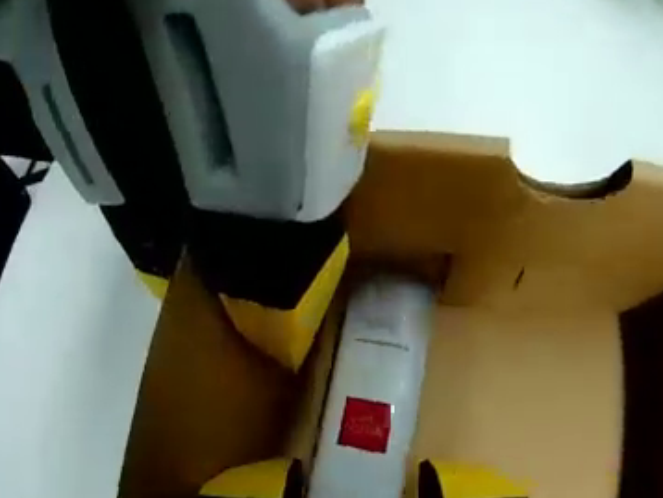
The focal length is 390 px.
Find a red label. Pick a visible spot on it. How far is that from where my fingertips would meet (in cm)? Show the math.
Where the fingertips would meet: pixel (374, 447), depth ≈ 12.8 cm
Red label: pixel (363, 432), depth ≈ 10.9 cm
Forward = object depth - fingertip depth = 10.9 - 12.8 = -1.9 cm
Right of the fingertips ≈ -0.5 cm
Down from the fingertips ≈ -1.3 cm
Straight-line distance = sqrt(forward^2 + right^2 + down^2) = sqrt((-1.9)^2 + (-0.5)^2 + (-1.3)^2) = 2.4 cm
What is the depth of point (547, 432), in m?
0.127
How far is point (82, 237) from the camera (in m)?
0.210
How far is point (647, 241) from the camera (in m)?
0.087
